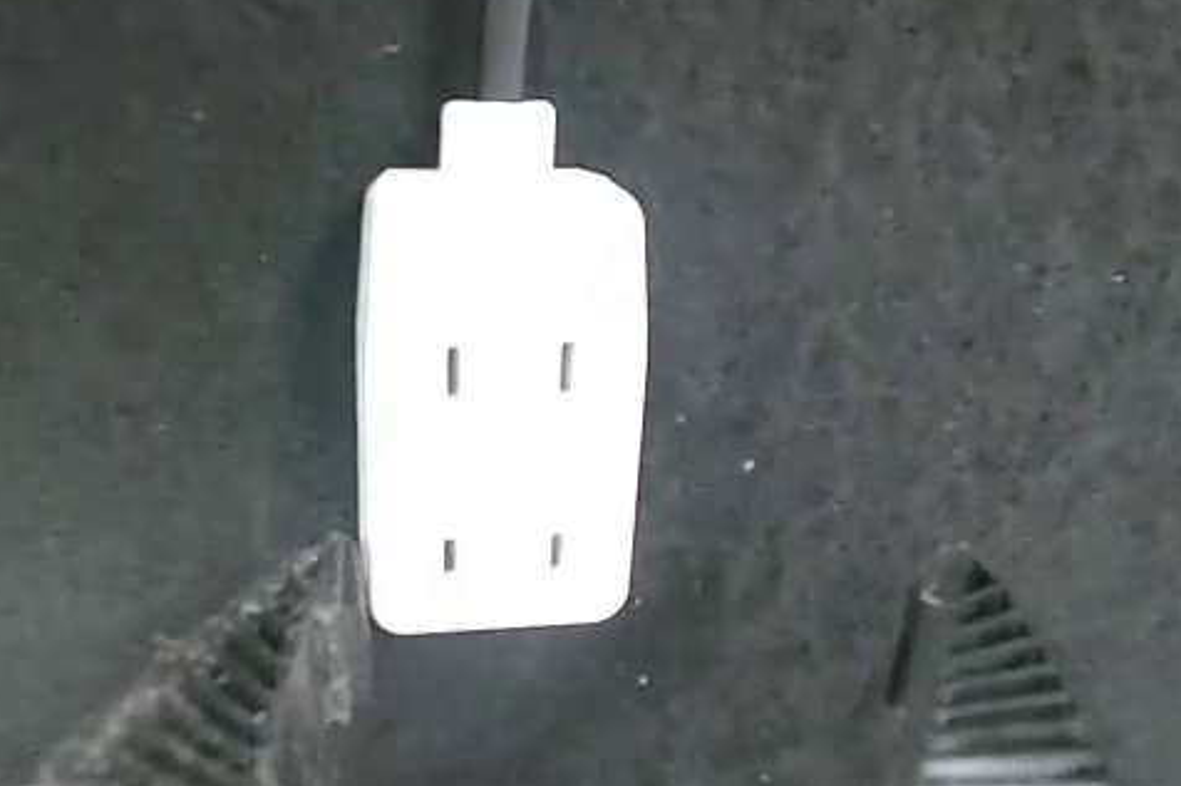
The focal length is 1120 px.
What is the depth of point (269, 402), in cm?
12.9
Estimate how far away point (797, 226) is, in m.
0.13
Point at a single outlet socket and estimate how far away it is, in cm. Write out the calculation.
Position in the image: (502, 405)
Endpoints: (360, 241), (643, 241)
Size in the image = 643 - 360 = 283 px
True size ≈ 3.0 cm
Depth = focal length × true size / size in the image = 1120 × 3.0 / 283 = 11.9 cm
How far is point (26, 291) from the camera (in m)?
0.12
